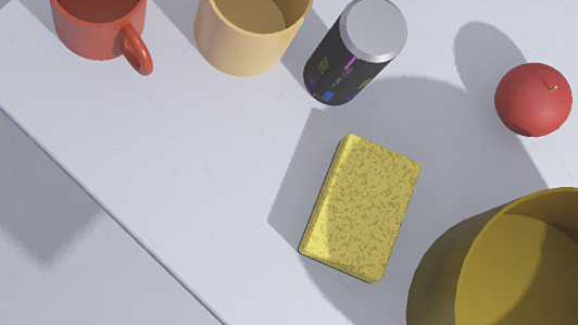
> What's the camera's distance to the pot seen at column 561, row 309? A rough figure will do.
About 753 mm.
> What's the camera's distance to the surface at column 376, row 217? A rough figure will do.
About 708 mm.
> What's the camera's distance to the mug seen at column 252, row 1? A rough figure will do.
About 752 mm.
